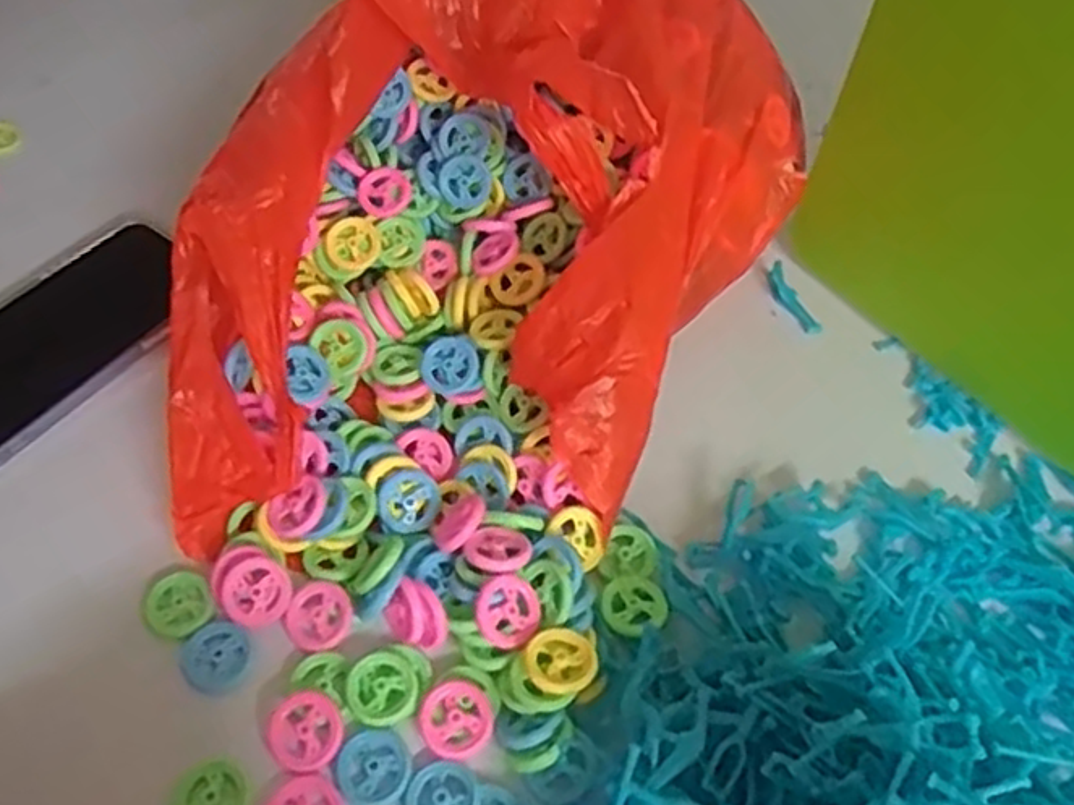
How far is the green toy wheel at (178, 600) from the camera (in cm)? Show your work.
Edge pixels: (175, 566), (175, 643)
True size ≈ 3.4 cm
Size in the image = 643 - 566 = 77 px
Focal length ≈ 940 px
Distance = focal length · true size / size in the image = 940 · 3.4 / 77 = 41.5 cm
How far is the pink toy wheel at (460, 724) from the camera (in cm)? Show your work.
Edge pixels: (457, 678), (457, 761)
True size ≈ 3.5 cm
Size in the image = 761 - 678 = 83 px
Distance = focal length · true size / size in the image = 940 · 3.5 / 83 = 39.6 cm
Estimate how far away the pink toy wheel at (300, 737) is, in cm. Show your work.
Edge pixels: (306, 689), (306, 774)
True size ≈ 3.5 cm
Size in the image = 774 - 689 = 85 px
Distance = focal length · true size / size in the image = 940 · 3.5 / 85 = 38.7 cm
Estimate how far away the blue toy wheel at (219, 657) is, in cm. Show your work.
Edge pixels: (215, 619), (215, 696)
True size ≈ 3.3 cm
Size in the image = 696 - 619 = 77 px
Distance = focal length · true size / size in the image = 940 · 3.3 / 77 = 40.3 cm
